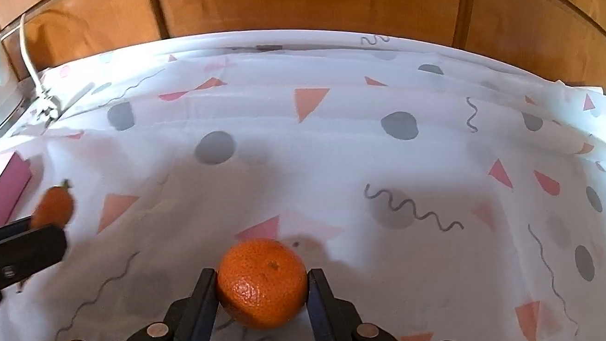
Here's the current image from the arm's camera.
Does the orange at <261, 278> surpass 5 cm in width? True or false?
false
How far back from the lens is the orange at <261, 278>? In cm, please. Round it. Number only.
10
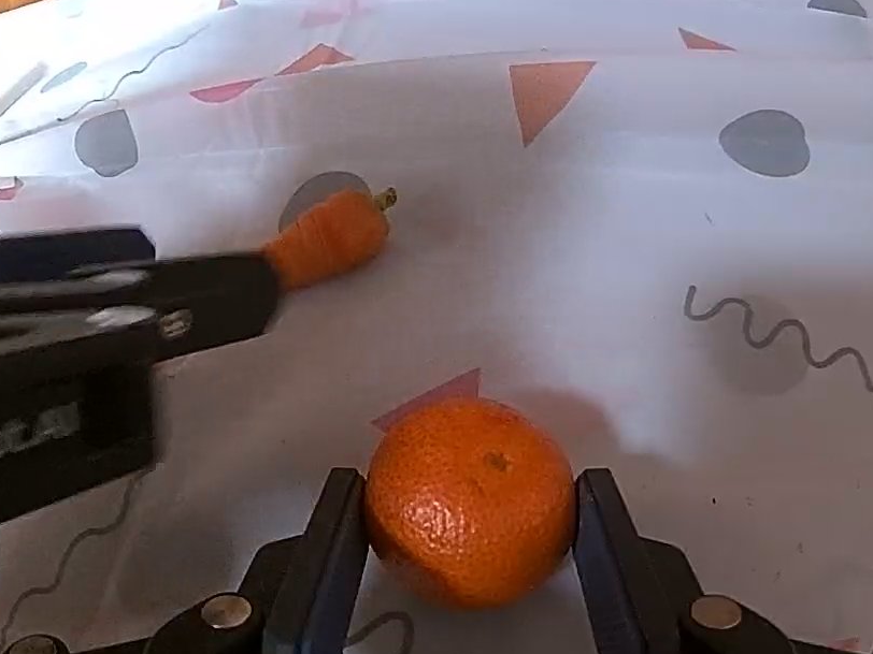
How far back from the lens is the orange at <468, 497>? In cm, please. Round it. Number only.
10
